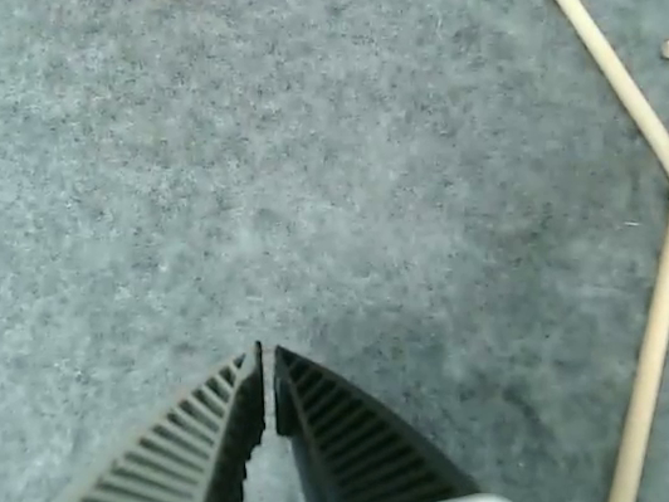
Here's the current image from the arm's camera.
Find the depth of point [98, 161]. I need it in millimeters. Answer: Approx. 190 mm.
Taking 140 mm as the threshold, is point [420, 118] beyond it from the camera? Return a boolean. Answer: True
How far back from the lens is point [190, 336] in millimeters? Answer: Approx. 172 mm.
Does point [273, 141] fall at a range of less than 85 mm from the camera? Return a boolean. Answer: False
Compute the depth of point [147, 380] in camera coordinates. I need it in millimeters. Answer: Approx. 169 mm.
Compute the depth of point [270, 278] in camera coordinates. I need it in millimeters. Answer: Approx. 176 mm.
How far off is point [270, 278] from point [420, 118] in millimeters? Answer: Approx. 72 mm.
